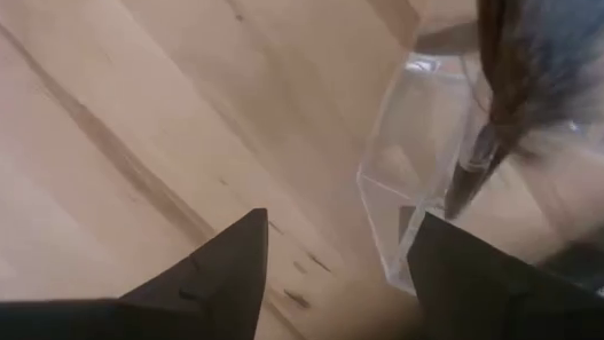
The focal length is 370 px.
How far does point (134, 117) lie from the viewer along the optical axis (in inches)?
6.55

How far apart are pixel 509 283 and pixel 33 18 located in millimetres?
192

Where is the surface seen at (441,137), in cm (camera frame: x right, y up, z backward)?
(6.3, 1.4, -16.6)

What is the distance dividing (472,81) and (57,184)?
0.197 metres

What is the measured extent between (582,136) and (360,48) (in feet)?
0.356

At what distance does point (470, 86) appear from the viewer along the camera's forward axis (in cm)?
15.7

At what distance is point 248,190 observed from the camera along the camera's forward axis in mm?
177

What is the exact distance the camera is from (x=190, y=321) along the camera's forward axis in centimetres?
5.0

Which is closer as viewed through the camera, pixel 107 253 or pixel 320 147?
pixel 320 147

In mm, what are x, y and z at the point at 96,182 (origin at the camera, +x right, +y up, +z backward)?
(-98, -6, -177)

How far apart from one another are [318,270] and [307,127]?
0.075 m

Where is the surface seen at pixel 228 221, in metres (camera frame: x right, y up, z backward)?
(-0.036, -0.025, -0.183)

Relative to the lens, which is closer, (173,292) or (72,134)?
(173,292)

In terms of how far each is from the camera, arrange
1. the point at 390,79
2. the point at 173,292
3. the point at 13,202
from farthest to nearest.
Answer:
the point at 13,202 > the point at 390,79 > the point at 173,292

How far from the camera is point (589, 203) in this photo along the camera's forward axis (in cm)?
17.5

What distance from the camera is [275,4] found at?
0.150m

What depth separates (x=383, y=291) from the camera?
194mm

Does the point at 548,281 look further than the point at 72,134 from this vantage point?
No

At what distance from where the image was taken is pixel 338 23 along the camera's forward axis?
0.495 ft

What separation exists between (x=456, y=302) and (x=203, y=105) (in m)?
0.128

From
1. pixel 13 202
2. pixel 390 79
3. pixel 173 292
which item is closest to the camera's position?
pixel 173 292

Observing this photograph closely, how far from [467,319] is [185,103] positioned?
0.449 ft

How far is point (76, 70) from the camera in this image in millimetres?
160
